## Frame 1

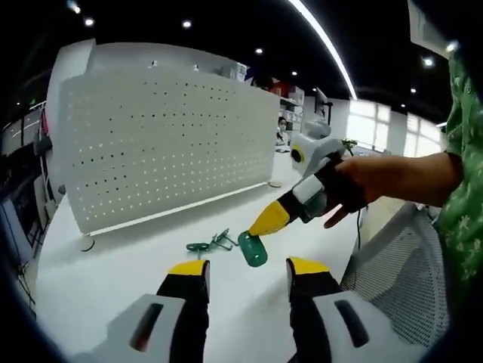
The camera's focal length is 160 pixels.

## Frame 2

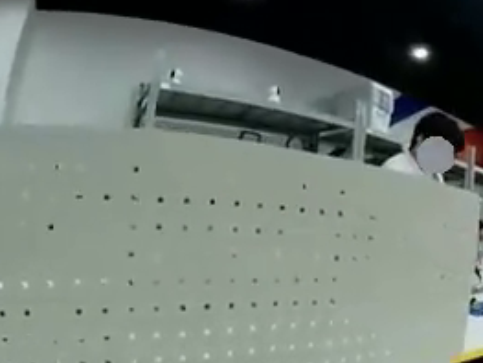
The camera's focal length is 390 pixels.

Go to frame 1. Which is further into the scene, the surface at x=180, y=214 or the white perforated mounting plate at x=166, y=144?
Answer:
The surface at x=180, y=214 is further away.
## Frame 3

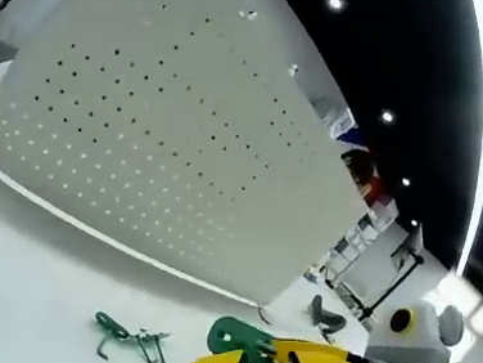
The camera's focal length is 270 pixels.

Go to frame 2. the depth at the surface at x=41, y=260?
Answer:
Around 316 millimeters.
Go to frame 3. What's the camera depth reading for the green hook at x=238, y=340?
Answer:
Around 133 millimeters.
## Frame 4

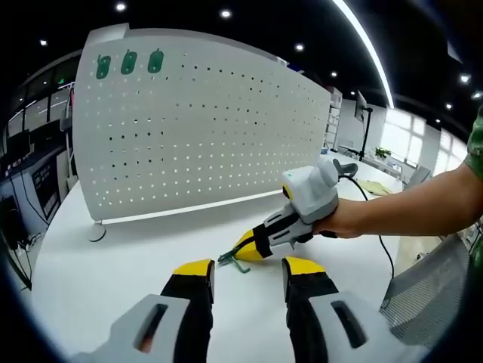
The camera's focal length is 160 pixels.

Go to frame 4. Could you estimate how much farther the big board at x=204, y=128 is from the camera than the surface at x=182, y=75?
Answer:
Roughly 72 millimeters.
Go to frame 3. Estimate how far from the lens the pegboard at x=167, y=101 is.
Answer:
The pegboard at x=167, y=101 sits about 334 millimeters away.
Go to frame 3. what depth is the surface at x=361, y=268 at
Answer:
It's about 4879 millimeters away.
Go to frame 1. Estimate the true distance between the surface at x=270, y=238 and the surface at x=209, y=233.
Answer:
I'd say 139 millimeters.
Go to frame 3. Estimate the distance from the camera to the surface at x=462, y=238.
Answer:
3547 millimeters or so.
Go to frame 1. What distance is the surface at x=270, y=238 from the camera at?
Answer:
It's roughly 345 millimeters from the lens.
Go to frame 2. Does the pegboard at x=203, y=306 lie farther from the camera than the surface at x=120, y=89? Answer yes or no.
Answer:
No.
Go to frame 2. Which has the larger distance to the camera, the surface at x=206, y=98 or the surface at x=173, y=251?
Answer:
The surface at x=206, y=98, it's more distant.
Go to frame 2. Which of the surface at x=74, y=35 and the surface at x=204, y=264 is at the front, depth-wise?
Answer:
Should be the surface at x=204, y=264.
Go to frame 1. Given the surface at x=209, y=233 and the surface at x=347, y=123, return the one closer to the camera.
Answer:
the surface at x=209, y=233
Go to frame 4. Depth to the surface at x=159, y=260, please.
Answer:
210 millimeters or so.
